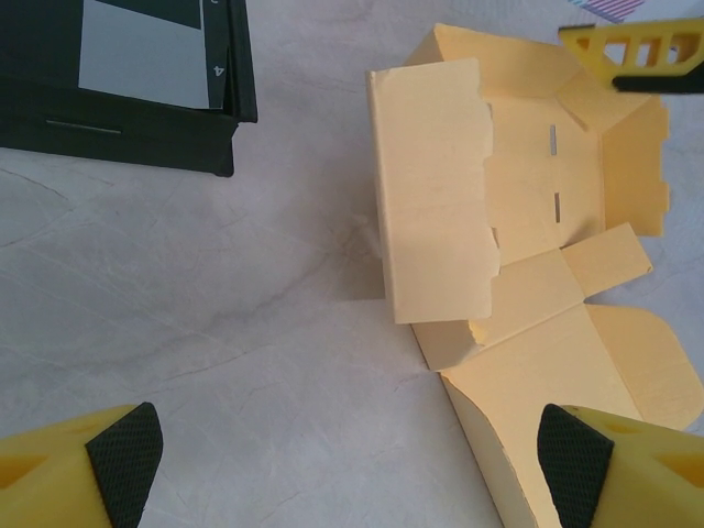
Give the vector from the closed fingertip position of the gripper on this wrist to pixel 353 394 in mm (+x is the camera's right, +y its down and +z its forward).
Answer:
(3, 21, 94)

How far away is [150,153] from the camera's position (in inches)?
6.76

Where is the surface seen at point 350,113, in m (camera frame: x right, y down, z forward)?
(0.003, -0.088, 0.251)

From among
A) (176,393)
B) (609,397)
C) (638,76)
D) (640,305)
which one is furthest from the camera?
(640,305)

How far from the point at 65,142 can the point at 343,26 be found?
0.629ft

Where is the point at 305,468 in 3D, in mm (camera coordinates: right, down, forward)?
(-16, 78, 166)

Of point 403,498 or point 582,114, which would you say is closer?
point 403,498

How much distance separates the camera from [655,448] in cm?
6.9

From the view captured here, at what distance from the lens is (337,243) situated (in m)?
0.212

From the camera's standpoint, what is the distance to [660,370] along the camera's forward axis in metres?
0.276

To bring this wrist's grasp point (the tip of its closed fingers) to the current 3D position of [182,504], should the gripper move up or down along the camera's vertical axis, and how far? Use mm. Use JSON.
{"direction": "down", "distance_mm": 45}

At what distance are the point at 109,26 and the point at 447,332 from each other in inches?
6.85

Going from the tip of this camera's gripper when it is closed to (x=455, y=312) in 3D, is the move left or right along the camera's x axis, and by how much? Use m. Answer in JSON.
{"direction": "right", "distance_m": 0.041}

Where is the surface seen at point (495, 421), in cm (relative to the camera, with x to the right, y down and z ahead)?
(7.6, 7.9, 21.7)

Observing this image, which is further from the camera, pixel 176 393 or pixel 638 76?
pixel 638 76

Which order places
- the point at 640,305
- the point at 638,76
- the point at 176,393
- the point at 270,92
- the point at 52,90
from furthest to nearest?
1. the point at 640,305
2. the point at 270,92
3. the point at 638,76
4. the point at 176,393
5. the point at 52,90

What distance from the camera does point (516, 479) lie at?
18.7cm

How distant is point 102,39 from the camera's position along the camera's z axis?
0.147 m

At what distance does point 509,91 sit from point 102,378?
241 mm

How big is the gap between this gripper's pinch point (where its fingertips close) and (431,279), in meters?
0.082

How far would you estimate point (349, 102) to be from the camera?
0.833 ft

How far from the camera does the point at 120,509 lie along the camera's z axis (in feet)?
0.256

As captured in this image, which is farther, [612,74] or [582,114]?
[582,114]

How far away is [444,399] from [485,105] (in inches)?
5.27

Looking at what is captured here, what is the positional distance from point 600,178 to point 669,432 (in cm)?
27.3

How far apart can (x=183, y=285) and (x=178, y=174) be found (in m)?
0.051

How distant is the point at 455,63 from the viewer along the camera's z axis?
15.1 cm
